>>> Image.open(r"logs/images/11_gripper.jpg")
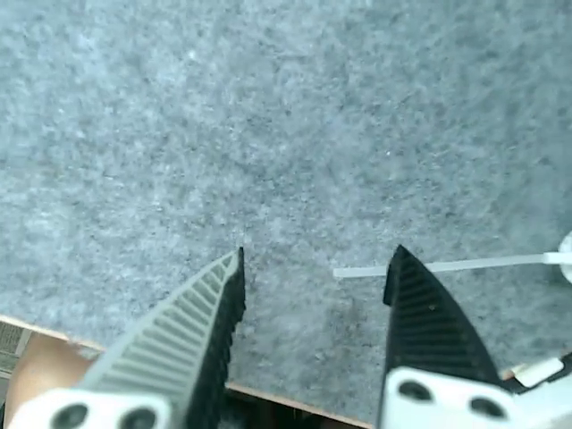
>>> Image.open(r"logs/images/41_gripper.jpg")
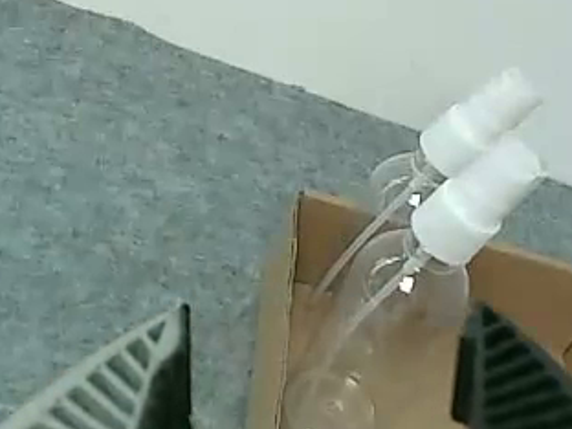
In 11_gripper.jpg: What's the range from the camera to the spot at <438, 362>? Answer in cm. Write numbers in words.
eight centimetres
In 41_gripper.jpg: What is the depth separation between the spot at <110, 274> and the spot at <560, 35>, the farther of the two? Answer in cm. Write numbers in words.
sixteen centimetres
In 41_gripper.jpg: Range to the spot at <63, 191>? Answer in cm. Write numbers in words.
thirty-three centimetres
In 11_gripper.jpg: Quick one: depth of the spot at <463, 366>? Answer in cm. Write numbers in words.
eight centimetres
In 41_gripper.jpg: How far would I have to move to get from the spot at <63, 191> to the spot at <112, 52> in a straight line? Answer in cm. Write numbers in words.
nine centimetres
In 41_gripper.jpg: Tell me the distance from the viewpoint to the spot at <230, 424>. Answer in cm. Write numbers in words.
twenty-eight centimetres
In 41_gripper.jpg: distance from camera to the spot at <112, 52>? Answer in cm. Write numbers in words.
thirty-nine centimetres
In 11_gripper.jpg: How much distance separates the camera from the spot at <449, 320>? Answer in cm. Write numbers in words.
nine centimetres
